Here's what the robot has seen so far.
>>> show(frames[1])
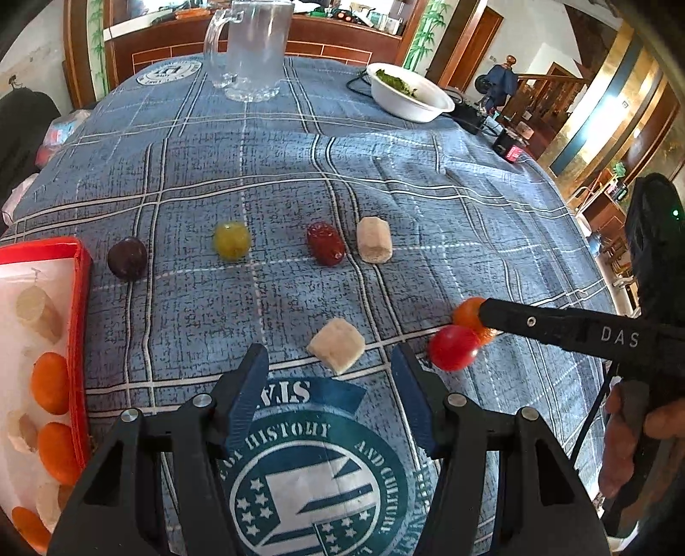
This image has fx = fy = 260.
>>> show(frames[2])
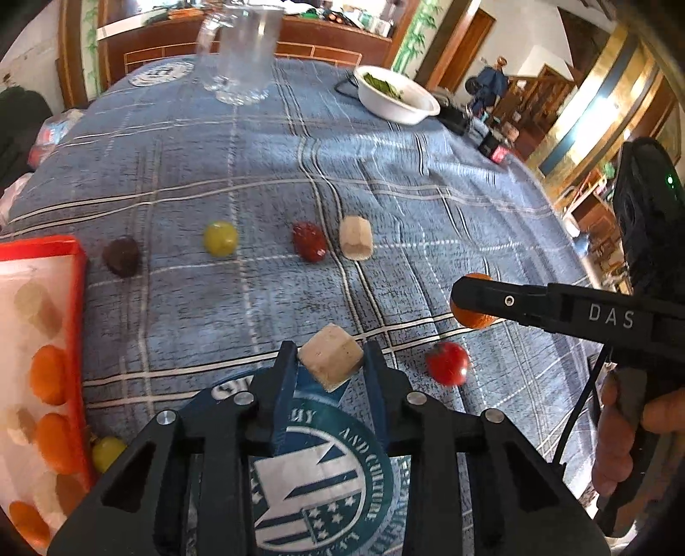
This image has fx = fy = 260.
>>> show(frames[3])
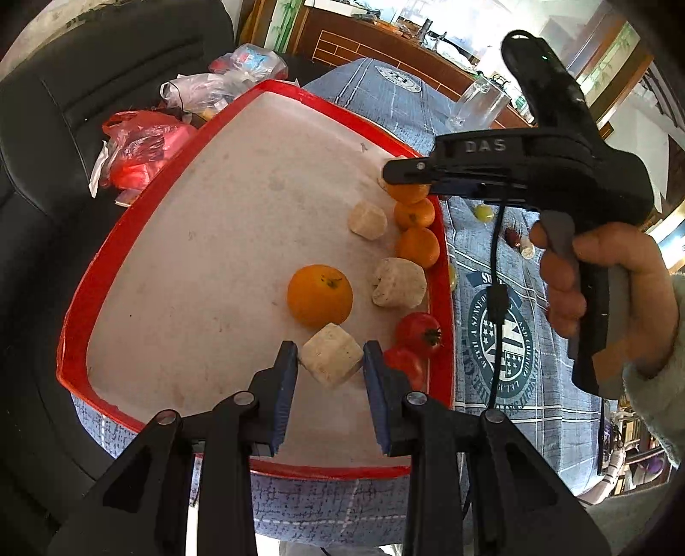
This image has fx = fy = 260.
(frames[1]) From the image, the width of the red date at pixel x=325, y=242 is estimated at 2 cm.
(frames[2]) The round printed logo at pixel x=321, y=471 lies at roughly 12 cm from the camera.
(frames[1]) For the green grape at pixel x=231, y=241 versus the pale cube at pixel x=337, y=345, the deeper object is the green grape.
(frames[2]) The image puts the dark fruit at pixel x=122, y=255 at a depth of 13 cm.
